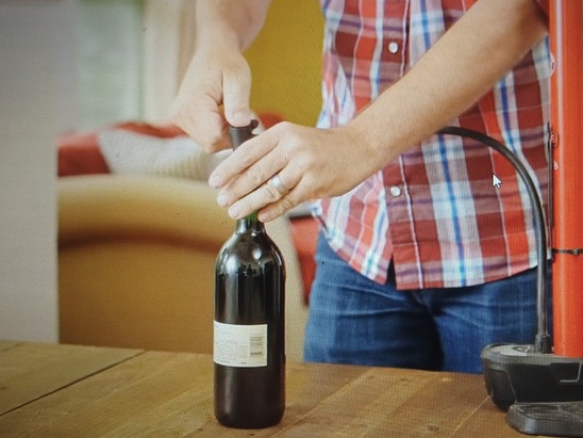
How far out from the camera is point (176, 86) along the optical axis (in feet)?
4.32

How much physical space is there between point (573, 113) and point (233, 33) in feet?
1.39

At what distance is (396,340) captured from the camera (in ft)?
3.50

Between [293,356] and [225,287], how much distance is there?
1.08 metres

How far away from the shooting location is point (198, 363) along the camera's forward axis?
1.02 m

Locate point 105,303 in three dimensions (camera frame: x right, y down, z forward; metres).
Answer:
(-0.35, 0.16, 1.70)

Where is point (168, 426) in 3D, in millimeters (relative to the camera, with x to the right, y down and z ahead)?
(-111, 187, 802)

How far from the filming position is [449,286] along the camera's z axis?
3.36ft

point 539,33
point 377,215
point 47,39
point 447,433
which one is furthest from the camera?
point 47,39

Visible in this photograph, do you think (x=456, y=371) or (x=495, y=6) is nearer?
(x=495, y=6)

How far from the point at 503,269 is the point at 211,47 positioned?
418 millimetres

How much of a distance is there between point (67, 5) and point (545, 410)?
51.8 inches

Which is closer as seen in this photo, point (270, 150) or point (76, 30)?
point (270, 150)

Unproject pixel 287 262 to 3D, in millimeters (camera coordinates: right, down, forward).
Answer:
(-8, 94, 1906)

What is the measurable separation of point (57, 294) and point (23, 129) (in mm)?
336

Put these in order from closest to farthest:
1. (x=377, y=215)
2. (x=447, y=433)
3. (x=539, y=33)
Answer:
(x=447, y=433)
(x=539, y=33)
(x=377, y=215)

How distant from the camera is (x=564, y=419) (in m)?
0.75

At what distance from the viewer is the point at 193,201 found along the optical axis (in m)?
1.75

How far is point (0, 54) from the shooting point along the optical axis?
4.90 feet

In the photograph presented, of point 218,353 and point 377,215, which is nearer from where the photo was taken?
point 218,353

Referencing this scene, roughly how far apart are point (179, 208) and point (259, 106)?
2.43 feet

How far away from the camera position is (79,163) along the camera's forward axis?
2043 mm

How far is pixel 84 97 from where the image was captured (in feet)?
5.95
